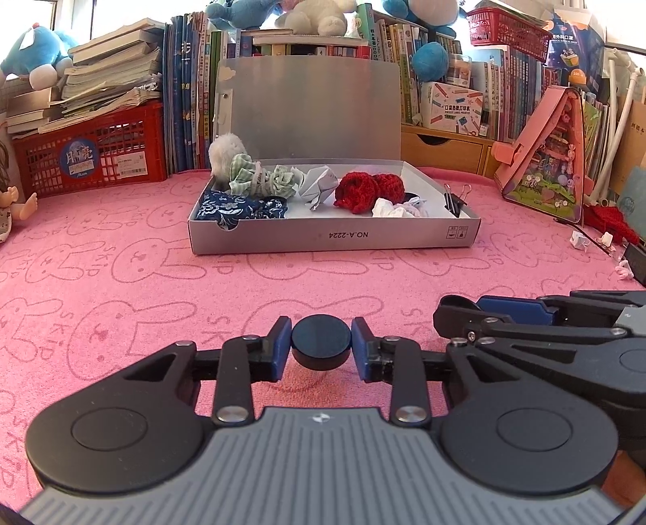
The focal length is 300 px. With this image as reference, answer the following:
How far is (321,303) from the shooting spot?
0.223m

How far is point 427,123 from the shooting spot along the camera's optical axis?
526 mm

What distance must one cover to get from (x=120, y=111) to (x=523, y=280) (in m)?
0.620

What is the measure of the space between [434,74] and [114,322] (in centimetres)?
60.2

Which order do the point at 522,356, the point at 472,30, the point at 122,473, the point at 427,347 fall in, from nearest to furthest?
the point at 122,473 → the point at 522,356 → the point at 427,347 → the point at 472,30

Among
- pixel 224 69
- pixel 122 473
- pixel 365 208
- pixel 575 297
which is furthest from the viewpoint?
pixel 224 69

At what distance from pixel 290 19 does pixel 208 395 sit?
589 mm

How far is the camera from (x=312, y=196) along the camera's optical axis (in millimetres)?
364

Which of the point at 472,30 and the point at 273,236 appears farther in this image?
the point at 472,30

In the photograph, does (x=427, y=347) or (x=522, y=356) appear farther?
(x=427, y=347)

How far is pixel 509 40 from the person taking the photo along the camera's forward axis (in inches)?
17.74

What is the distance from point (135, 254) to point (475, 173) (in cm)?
60.9

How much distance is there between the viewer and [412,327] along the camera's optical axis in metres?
0.204

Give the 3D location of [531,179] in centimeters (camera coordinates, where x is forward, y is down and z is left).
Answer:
(43.8, -13.4, -37.6)

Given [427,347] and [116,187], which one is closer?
[427,347]

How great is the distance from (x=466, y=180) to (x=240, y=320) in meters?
0.515

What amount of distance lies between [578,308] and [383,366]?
12.2cm

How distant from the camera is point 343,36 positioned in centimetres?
42.8

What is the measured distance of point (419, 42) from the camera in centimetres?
47.6

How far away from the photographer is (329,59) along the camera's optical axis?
43.8 cm

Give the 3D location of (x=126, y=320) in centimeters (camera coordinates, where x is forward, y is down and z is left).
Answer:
(18.7, 4.9, 14.6)

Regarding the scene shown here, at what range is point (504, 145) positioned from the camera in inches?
18.53

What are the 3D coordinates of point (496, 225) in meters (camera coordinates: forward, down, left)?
(0.375, -0.041, -0.244)
